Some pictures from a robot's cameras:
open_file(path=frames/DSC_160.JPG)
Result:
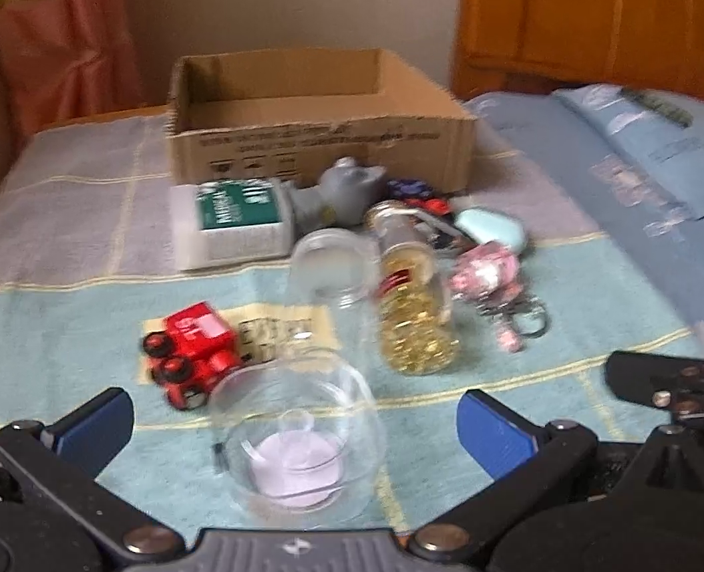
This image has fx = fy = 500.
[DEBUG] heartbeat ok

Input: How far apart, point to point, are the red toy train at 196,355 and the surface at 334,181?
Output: 17cm.
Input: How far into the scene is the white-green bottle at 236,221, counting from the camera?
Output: 33cm.
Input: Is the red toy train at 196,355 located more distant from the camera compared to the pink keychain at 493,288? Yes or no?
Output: No.
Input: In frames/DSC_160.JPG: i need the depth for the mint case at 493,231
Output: 37cm.
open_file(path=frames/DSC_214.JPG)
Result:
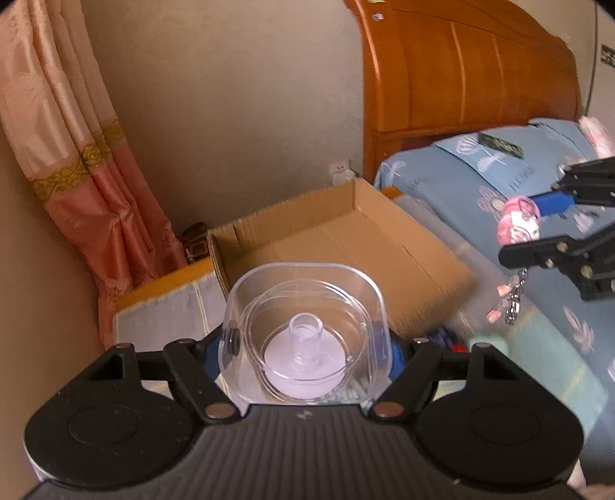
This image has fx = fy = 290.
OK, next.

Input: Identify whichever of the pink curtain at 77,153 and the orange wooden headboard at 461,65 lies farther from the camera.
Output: The orange wooden headboard.
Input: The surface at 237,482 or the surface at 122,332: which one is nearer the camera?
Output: The surface at 237,482.
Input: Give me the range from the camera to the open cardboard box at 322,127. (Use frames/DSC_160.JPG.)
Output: 36cm.
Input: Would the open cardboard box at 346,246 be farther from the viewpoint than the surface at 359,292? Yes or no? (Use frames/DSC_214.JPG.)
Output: Yes.
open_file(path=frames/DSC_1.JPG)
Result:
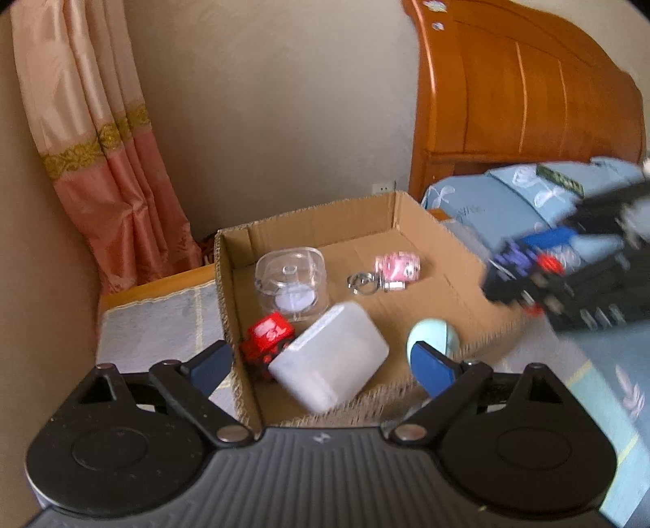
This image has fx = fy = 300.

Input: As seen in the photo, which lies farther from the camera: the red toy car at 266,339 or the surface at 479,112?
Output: The surface at 479,112.
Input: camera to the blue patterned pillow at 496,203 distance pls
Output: 69cm.
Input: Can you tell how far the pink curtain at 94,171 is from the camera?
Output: 41cm.
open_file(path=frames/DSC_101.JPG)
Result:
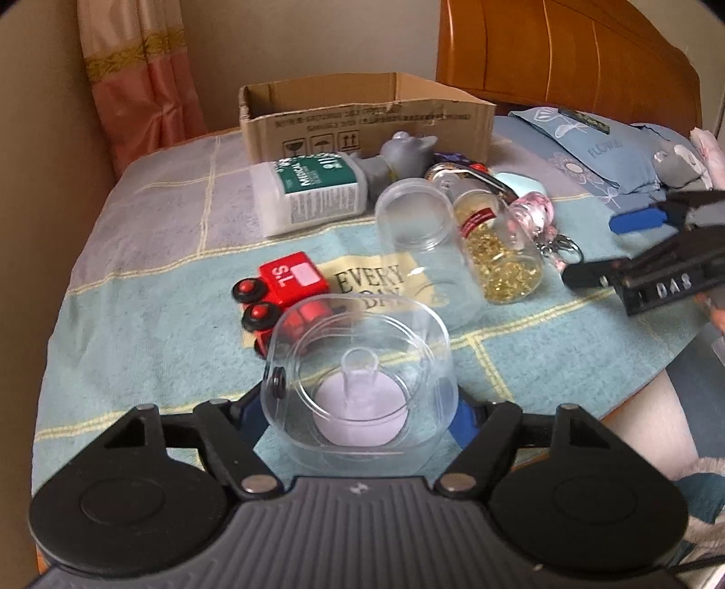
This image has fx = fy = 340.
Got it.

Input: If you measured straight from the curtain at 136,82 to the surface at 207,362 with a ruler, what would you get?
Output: 67cm.
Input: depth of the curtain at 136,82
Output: 46cm.
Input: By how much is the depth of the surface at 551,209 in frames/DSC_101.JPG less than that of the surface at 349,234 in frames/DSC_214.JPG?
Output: 20cm.
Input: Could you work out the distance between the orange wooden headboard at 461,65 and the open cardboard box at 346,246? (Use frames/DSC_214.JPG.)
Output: 85cm.
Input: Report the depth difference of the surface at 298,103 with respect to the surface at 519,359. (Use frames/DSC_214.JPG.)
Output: 55cm.
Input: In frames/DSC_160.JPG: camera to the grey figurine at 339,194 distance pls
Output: 36cm.
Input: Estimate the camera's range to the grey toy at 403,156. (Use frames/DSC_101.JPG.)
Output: 26cm.
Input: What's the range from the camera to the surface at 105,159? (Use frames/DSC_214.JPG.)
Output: 48cm.
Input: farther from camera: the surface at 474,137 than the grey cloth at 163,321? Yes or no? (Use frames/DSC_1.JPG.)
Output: Yes.
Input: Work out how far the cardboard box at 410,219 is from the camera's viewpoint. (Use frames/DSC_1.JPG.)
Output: 39cm.
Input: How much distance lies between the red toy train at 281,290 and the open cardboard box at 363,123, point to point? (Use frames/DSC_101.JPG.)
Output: 18cm.
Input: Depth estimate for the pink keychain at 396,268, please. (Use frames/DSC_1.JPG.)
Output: 33cm.
